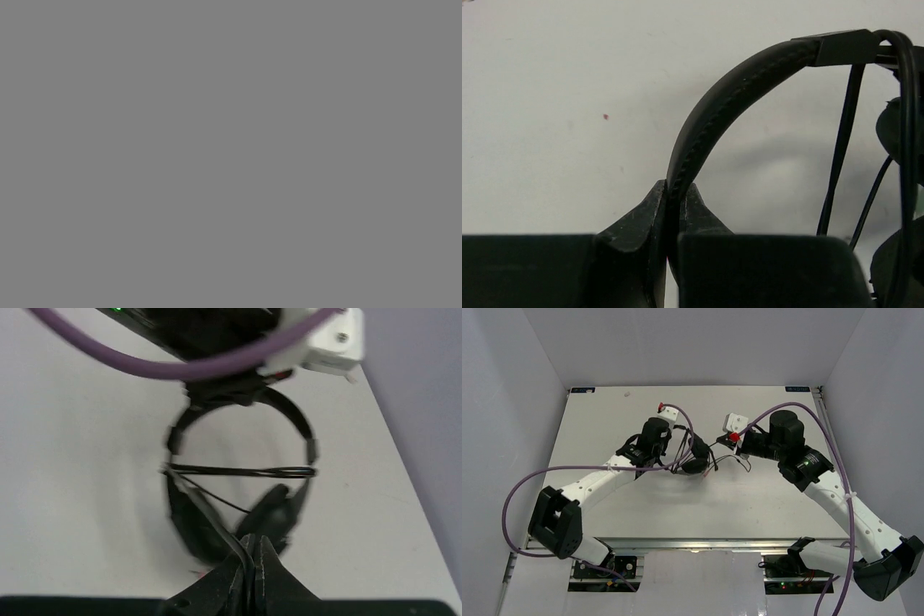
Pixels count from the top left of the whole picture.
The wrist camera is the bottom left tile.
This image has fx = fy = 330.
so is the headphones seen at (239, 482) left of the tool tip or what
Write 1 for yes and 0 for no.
1

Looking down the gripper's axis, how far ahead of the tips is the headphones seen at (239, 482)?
Roughly 10.4in.

